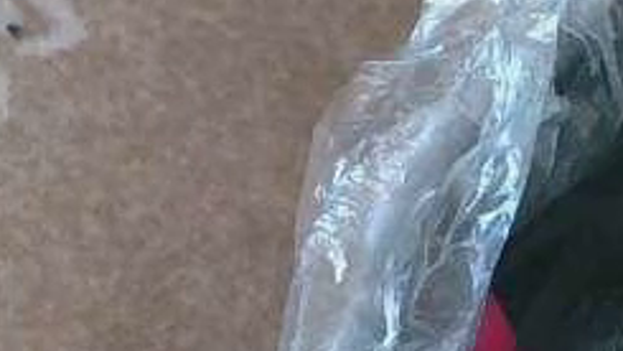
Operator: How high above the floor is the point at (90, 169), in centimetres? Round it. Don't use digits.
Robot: Zero centimetres
